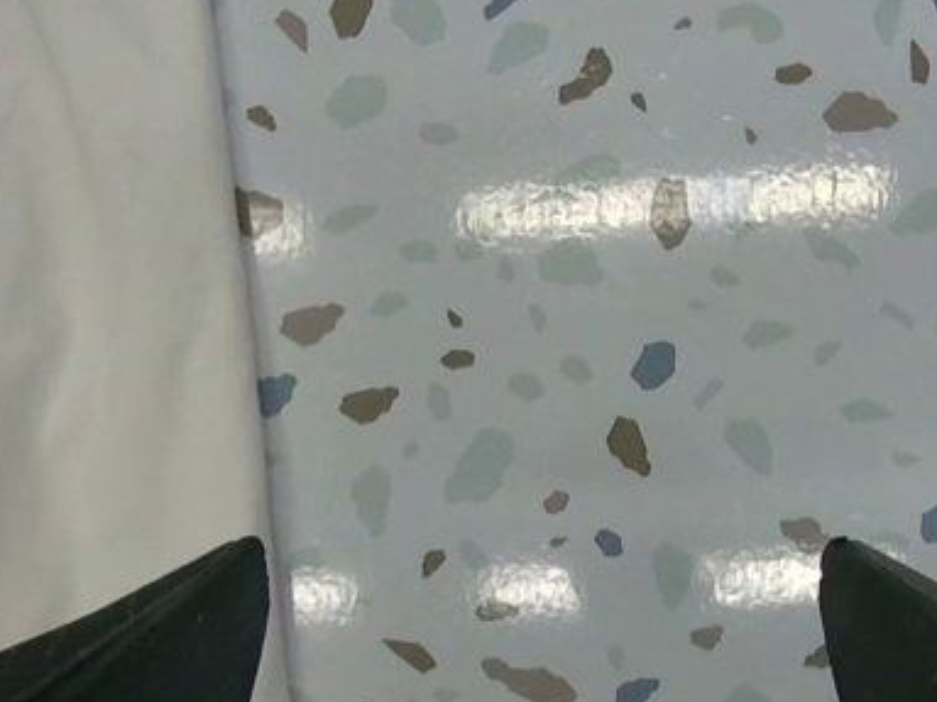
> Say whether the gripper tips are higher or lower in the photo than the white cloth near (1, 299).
lower
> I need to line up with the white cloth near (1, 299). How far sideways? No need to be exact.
18 centimetres left
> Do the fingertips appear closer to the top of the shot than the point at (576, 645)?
yes
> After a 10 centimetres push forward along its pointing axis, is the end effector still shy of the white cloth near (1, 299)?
yes
